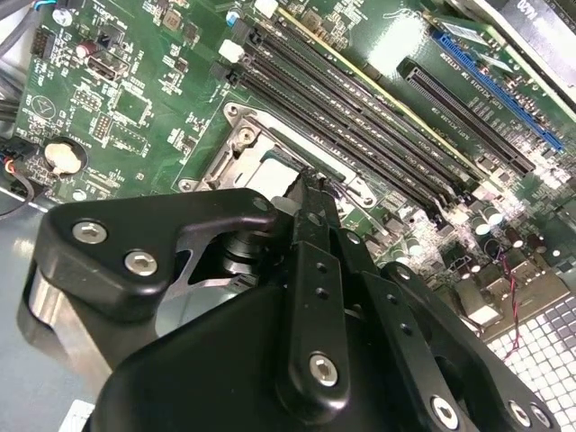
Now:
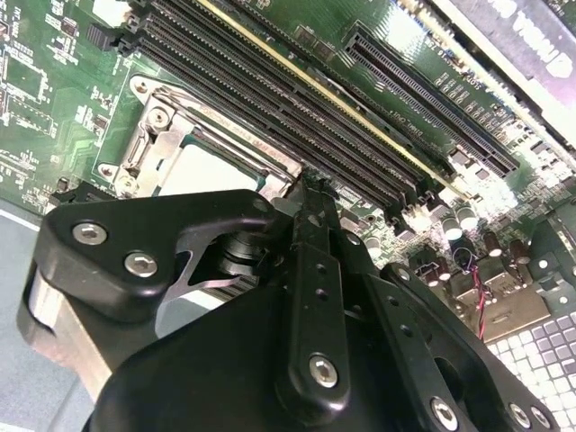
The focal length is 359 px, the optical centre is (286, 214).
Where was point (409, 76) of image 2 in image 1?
[454, 99]
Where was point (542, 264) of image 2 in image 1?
[555, 253]
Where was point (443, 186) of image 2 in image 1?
[475, 187]
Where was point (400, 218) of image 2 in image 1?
[440, 216]
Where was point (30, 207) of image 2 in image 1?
hidden
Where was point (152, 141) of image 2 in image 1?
[235, 157]
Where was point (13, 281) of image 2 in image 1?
hidden
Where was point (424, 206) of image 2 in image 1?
[461, 204]
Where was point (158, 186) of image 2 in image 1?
hidden
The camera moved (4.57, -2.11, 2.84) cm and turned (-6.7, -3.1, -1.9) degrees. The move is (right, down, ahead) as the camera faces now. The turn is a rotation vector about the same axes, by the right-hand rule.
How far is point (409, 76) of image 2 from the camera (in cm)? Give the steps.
Match in image 1: (454, 99)
Lens distortion: small
Without the rotation = (454, 99) rotated by (6.7, 3.1, 1.9) degrees = (492, 53)
Parallax in x = 492 - 409 = 83 px
Pixels from centre = 492 - 286 = 206 px
Depth = (focal length * move right - pixels from centre * move ahead) / parallax = (359 * 4.57 - 206 * 2.84) / 83 = (1640.63 - 585.04) / 83 = 1055.59 / 83 = 12.7 cm
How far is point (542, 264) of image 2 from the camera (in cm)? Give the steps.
Match in image 1: (555, 253)
Lens distortion: small
Without the rotation = (555, 253) rotated by (6.7, 3.1, 1.9) degrees = (584, 221)
Parallax in y = 221 - 264 = -43 px
Pixels from centre = 221 - 214 = 7 px
Depth = (focal length * move down - pixels from centre * move ahead) / parallax = (359 * (-2.11) - 7 * 2.84) / (-43) = (-757.49 - 19.88) / (-43) = -777.37 / (-43) = 18.1 cm
